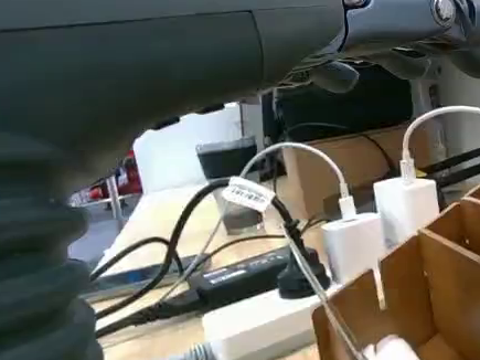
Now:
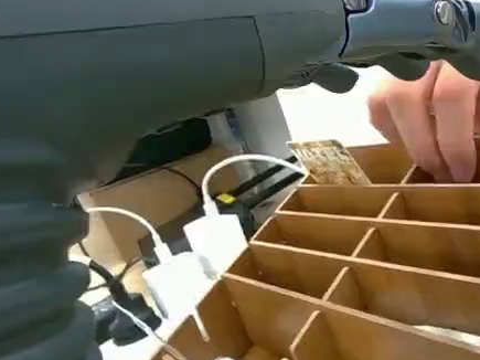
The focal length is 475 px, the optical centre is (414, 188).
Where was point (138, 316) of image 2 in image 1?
[312, 270]
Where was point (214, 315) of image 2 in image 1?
[397, 280]
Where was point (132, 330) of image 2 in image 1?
[300, 284]
